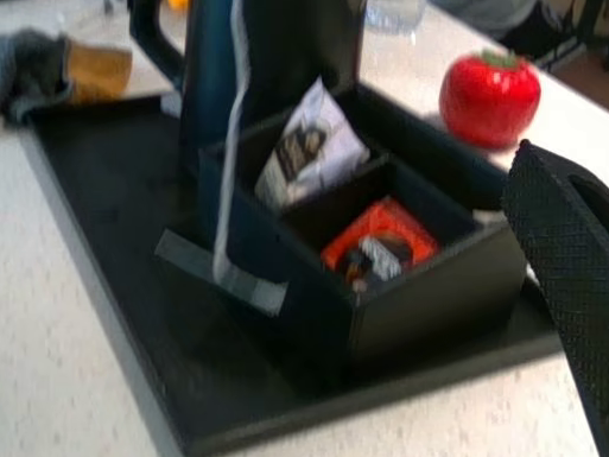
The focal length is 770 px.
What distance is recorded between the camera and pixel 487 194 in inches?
17.65

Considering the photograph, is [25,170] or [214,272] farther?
[25,170]

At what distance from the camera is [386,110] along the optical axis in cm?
49.9

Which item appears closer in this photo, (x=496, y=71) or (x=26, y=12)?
(x=496, y=71)

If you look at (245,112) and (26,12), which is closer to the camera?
(245,112)

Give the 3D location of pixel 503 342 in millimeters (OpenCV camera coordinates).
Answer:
(108, 63, 454)

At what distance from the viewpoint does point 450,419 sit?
0.41m

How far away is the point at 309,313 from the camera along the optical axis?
16.18 inches

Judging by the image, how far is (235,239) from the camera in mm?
463

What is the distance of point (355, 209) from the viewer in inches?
18.27

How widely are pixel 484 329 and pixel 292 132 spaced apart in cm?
16.5

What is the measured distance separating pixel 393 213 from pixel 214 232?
0.375 feet

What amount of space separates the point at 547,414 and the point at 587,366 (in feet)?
1.10

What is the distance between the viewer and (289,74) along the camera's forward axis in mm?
518

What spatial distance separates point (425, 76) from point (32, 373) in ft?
1.71

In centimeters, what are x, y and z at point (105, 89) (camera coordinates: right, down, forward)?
(-18.2, -12.7, 67.9)

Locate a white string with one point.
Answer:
(240,38)

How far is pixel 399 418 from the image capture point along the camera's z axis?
0.41m
